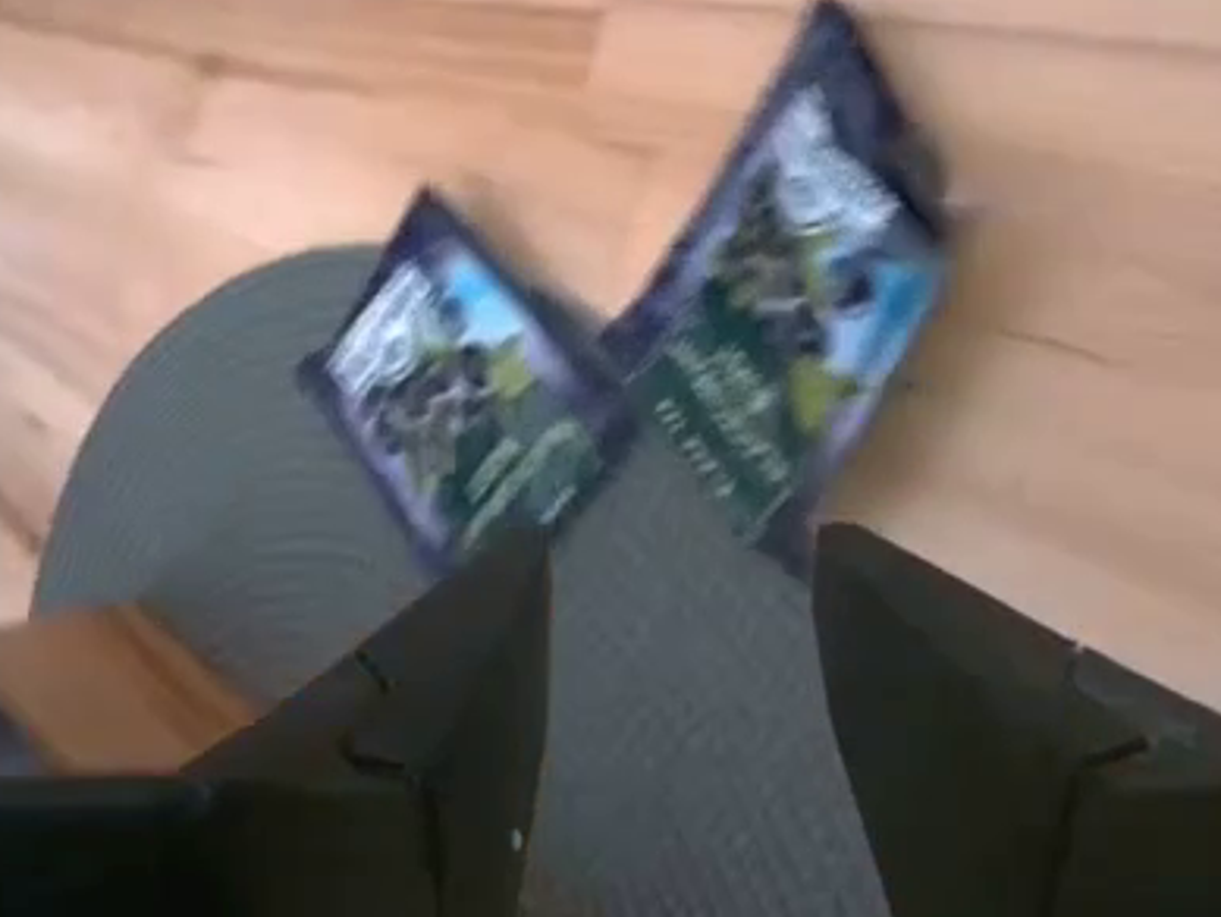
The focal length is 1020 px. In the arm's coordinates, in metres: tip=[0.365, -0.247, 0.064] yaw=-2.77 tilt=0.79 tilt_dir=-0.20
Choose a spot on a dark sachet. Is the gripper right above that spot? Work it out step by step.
Dark sachet: pixel (764, 337)
Going straight down, the gripper lands at: (939, 523)
Gap right in the picture ≈ -0.024 m
Gap up in the picture ≈ 0.030 m
Picture right, in the arm's axes = (cos(yaw), sin(yaw)) = (cos(-2.77), sin(-2.77)) = (-0.932, -0.363)
Picture up, in the arm's axes = (-sin(yaw), cos(yaw)) = (0.363, -0.932)
Move = gap right · picture right + gap up · picture up = -0.024 · (-0.932, -0.363) + 0.030 · (0.363, -0.932) = (0.033, -0.019) m
Target = tip + move = (0.365, -0.247) + (0.033, -0.019) = (0.398, -0.266) m
Distance to move = √(0.033² + (-0.019)²) = 0.038 m
Lined up (within 0.02 m)? 0.038 ≥ 0.02, so no
